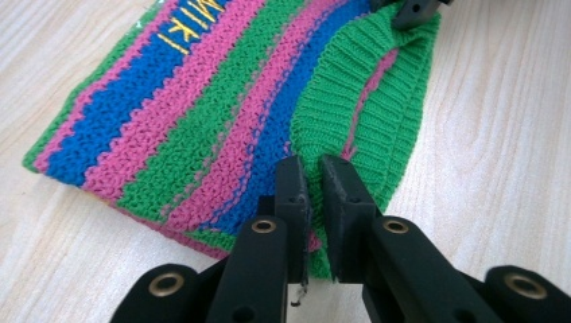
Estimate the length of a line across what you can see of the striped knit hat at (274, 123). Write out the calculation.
True size ≈ 11.9 cm
Edge pixels: (80, 84), (411, 152)
Size in the image = √((411 − 80)² + (152 − 84)²) = 338 px
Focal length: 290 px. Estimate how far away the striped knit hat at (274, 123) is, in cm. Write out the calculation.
Distance = focal length × true size / size in the image = 290 × 11.9 / 338 = 10.2 cm
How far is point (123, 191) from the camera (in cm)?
10.0
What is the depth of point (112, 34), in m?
0.151
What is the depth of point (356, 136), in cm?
10.8
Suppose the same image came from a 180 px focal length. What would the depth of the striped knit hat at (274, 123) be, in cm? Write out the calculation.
Distance = focal length × true size / size in the image = 180 × 11.9 / 338 = 6.3 cm
